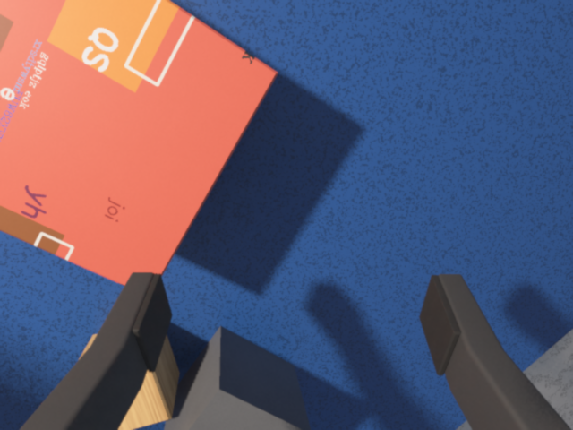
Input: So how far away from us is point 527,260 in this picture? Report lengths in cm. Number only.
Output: 24.8
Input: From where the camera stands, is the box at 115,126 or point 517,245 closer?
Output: box at 115,126
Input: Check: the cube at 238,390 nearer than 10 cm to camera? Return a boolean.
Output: False
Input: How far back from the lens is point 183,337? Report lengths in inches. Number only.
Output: 9.0
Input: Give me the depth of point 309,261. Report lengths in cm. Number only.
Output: 22.6
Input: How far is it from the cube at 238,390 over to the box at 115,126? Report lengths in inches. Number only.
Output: 5.1
